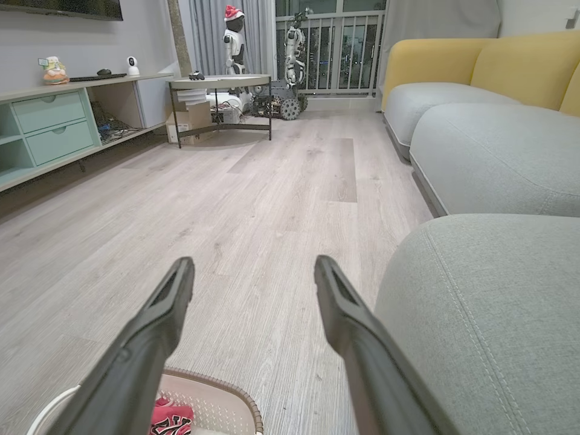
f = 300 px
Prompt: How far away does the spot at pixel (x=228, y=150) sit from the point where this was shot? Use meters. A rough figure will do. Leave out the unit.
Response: 2.20

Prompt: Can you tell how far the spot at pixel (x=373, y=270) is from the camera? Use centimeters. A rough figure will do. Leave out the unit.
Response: 96

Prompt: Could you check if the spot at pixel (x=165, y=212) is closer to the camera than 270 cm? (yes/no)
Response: yes

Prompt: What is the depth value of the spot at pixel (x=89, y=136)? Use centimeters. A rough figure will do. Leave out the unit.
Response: 159

